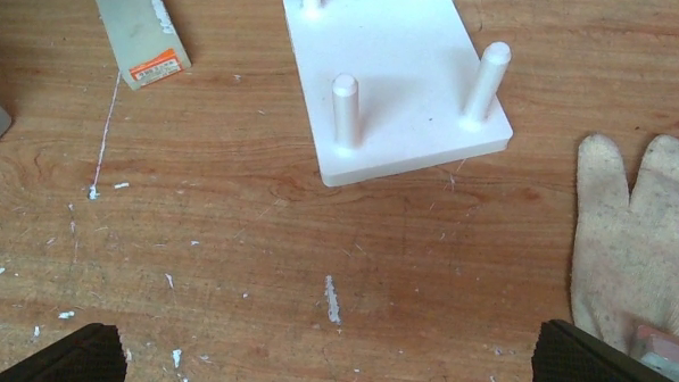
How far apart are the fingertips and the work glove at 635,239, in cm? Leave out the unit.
23
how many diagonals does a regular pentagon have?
A regular pentagon has five diagonals.
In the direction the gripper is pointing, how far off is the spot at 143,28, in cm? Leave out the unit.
27
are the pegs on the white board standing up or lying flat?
Standing upright.
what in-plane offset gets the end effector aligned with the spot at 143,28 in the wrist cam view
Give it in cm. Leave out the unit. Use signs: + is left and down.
[14, -3]
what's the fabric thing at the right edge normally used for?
It's a glove, worn to protect the hand while working.
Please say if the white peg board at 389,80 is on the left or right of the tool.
right
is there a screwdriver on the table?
No, no screwdriver in view.
